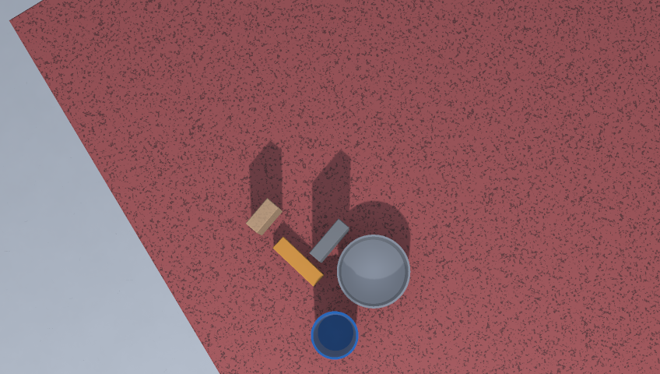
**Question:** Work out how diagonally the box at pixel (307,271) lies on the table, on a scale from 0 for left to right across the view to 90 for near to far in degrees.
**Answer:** About 43°.

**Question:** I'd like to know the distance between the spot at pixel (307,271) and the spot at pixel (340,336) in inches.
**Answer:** About 4 inches.

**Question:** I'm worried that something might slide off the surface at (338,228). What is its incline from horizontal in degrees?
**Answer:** About 0°.

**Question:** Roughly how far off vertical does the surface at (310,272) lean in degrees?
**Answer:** About 90°.

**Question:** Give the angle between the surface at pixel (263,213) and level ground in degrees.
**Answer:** About 0°.

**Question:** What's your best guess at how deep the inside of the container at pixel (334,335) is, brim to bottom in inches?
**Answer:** About 2 inches.

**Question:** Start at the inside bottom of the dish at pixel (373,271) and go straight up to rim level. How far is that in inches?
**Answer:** About 1 inch.

